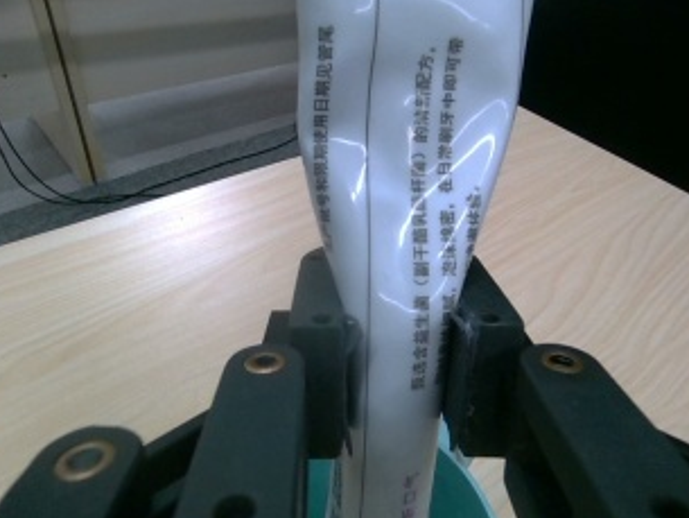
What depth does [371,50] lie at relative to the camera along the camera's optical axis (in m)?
0.07

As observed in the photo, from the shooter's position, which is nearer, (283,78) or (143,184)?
(143,184)

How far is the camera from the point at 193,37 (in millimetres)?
1351

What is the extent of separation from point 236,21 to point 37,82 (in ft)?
1.84

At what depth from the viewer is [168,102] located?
5.688 ft

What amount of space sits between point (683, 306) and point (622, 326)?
0.06m

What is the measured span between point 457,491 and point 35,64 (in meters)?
1.35

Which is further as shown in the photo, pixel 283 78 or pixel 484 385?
pixel 283 78

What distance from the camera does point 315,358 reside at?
7.7 centimetres

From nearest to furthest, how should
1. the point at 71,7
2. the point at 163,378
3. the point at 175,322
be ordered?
1. the point at 163,378
2. the point at 175,322
3. the point at 71,7

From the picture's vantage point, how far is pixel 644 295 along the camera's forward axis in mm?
366

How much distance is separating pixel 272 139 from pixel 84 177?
0.63m

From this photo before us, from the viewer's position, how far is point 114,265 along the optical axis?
322 millimetres

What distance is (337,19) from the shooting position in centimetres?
7.1

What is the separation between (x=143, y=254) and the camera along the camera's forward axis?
33.3cm

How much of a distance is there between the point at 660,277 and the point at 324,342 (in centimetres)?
39.7

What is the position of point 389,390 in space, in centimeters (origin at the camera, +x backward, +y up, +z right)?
(-8.5, -2.2, 0.8)

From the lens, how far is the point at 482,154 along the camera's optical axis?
0.258 feet

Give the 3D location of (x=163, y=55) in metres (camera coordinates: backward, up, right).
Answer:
(-1.328, 0.558, -0.496)

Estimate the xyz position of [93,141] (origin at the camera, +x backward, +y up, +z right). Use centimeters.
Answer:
(-133.4, 32.4, -69.1)

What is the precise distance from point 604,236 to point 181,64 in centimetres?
129.6

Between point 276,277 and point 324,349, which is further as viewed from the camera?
point 276,277

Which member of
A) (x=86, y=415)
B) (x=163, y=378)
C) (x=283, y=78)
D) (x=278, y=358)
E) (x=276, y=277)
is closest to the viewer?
(x=278, y=358)
